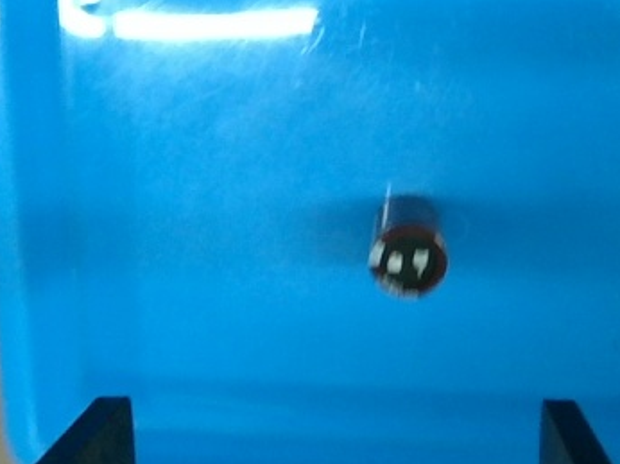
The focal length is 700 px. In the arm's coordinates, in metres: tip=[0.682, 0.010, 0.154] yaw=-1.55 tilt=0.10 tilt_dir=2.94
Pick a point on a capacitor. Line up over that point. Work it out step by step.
Capacitor: pixel (407, 248)
Where the gripper would land: (364, 251)
Gap right in the image ≈ 0.019 m
Gap up in the image ≈ 0.016 m
Image right, in the arm's axes = (cos(yaw), sin(yaw)) = (cos(-1.55), sin(-1.55)) = (0.021, -1.000)
Image up, in the arm's axes = (-sin(yaw), cos(yaw)) = (1.000, 0.021)
Move = gap right · image right + gap up · image up = 0.019 · (0.021, -1.000) + 0.016 · (1.000, 0.021) = (0.016, -0.019) m
New position = tip + move = (0.682, 0.010) + (0.016, -0.019) = (0.698, -0.009) m
Distance to move = √(0.016² + (-0.019)²) = 0.025 m
Lined up to begin with (within 0.02 m)? 0.025 ≥ 0.02, so no
